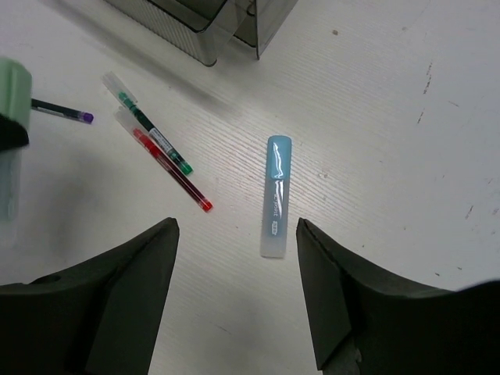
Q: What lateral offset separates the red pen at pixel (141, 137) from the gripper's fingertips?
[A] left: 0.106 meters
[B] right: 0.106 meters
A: [A] left: 0.106 meters
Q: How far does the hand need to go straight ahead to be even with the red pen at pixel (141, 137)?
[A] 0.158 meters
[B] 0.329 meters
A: [A] 0.158 meters
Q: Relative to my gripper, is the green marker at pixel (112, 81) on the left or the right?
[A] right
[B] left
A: [B] left
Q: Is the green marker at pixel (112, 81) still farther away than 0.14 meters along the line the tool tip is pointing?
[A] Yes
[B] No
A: [A] Yes
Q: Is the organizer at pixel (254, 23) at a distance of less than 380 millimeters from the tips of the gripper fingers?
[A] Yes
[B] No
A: [A] Yes
